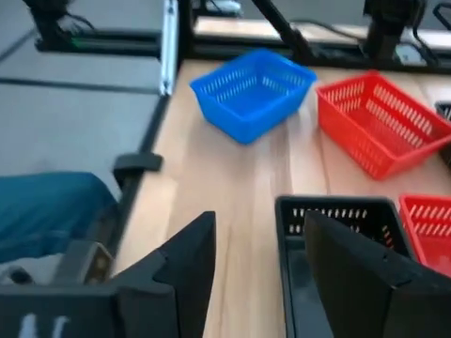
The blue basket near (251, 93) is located 41 centimeters from the end effector's fingertips.
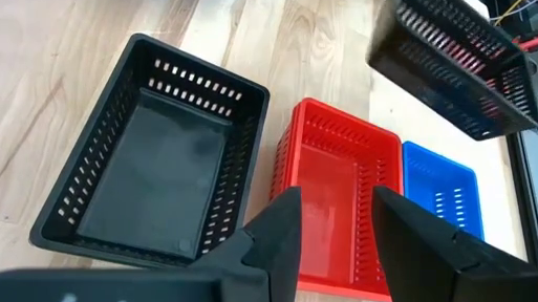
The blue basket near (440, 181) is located 33 centimeters from the end effector's fingertips.
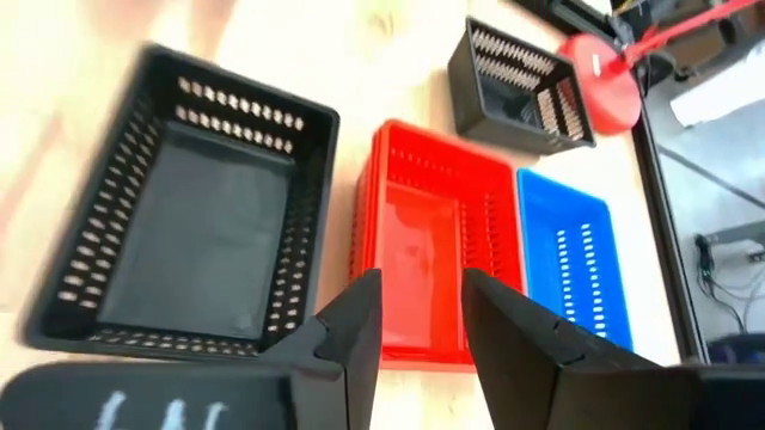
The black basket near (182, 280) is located 17 centimeters from the end effector's fingertips.
